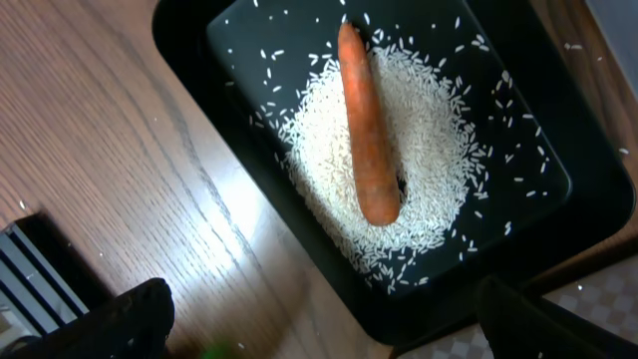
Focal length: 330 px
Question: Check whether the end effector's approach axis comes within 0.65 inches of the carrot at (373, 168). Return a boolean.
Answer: false

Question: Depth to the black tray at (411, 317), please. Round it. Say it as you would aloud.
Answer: nine inches

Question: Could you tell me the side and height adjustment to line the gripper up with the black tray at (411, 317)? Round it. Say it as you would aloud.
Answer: three inches to the right and five inches down

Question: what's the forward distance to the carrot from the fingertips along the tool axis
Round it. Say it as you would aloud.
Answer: five inches

